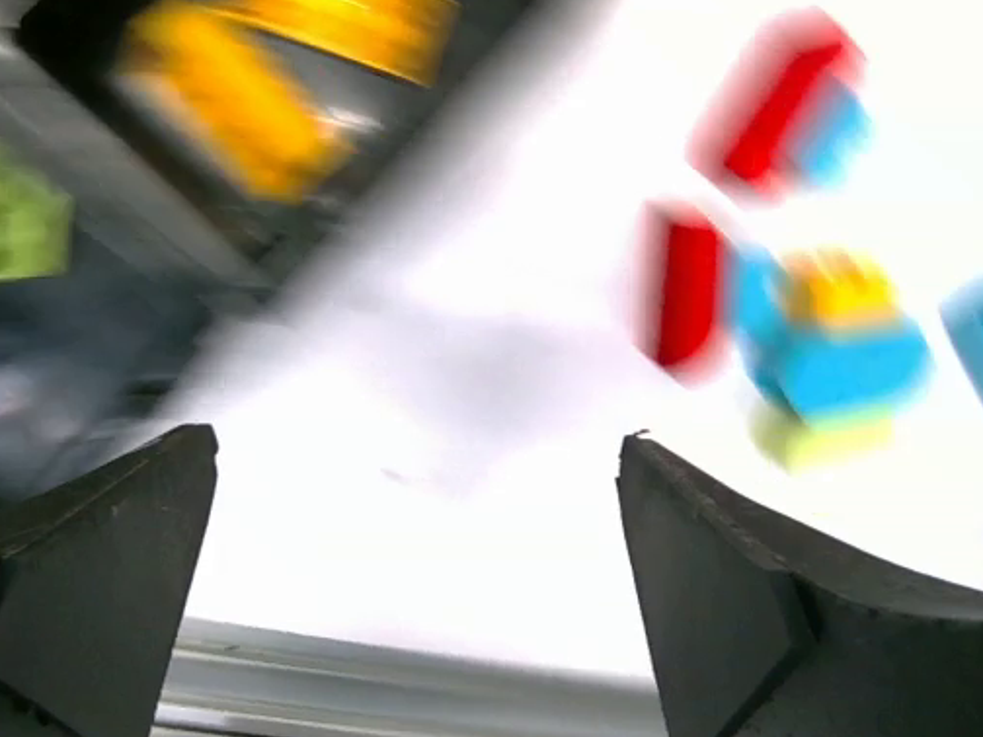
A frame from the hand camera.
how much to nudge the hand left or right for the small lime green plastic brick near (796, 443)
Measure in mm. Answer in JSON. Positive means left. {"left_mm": -152}
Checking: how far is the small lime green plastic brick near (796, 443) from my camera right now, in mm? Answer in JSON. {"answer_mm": 317}
